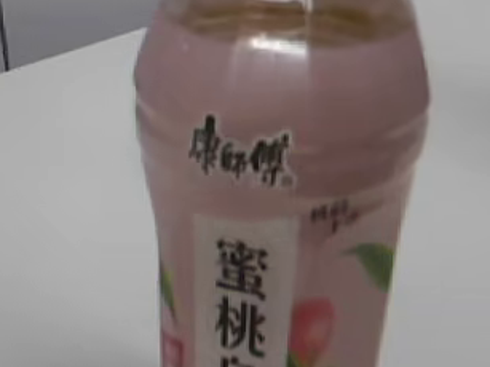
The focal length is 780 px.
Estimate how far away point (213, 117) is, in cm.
14.8
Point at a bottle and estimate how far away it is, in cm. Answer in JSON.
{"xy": [283, 88], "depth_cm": 14.2}
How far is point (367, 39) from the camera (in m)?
0.144
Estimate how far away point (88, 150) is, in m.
0.486
